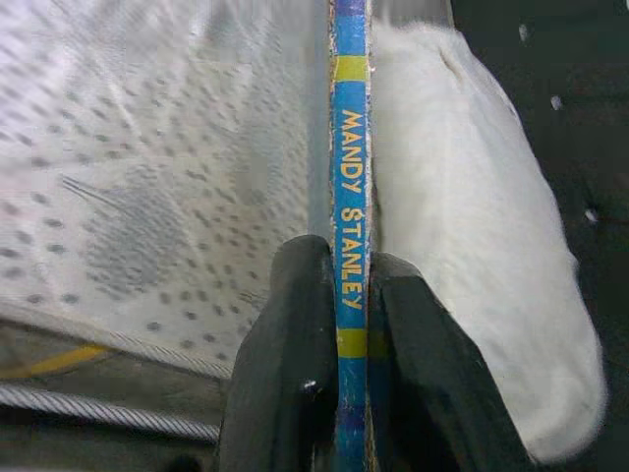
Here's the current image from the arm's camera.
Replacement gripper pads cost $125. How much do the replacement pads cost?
$125

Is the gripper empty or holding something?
Holding something

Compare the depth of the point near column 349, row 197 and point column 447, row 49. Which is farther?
point column 447, row 49

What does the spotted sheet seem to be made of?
It seems to be made of thin, translucent plastic.

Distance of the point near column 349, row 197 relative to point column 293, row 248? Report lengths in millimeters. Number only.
18

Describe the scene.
A dark gripper holds a thin blue item with yellow bands and yellow lettering, seen edge-on. Behind it are a translucent sheet or bag with dark spots on the left and a soft-looking white bundle on the right. The surroundings are mostly dark, with a strip of yellow at the lower left.

